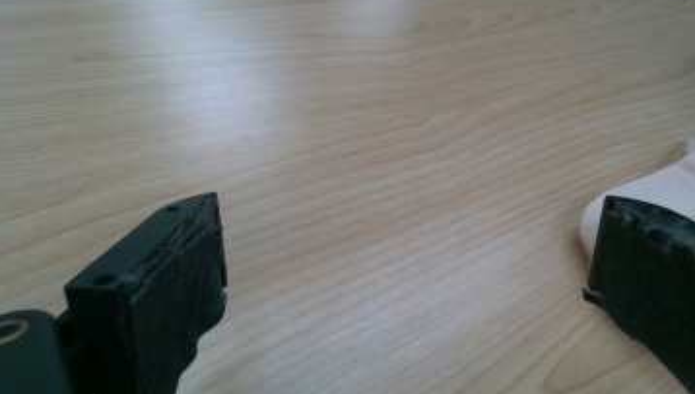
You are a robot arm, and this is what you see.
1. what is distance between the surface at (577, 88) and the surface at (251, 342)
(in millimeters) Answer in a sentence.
The straight-line distance between the surface at (577, 88) and the surface at (251, 342) is 259 millimeters.
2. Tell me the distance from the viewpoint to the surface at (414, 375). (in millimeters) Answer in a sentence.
As far as I can tell, the surface at (414, 375) is 126 millimeters from the camera.
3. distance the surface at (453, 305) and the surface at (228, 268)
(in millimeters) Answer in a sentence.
The straight-line distance between the surface at (453, 305) and the surface at (228, 268) is 78 millimeters.
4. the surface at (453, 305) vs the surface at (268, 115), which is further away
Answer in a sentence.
When the surface at (453, 305) and the surface at (268, 115) are compared by camera distance, the farther is the surface at (268, 115).
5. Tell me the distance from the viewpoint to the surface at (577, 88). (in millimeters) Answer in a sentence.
The camera sees the surface at (577, 88) at a depth of 271 millimeters.
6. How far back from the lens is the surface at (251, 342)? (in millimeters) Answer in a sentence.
From the viewpoint of this photo, the surface at (251, 342) is 126 millimeters away.
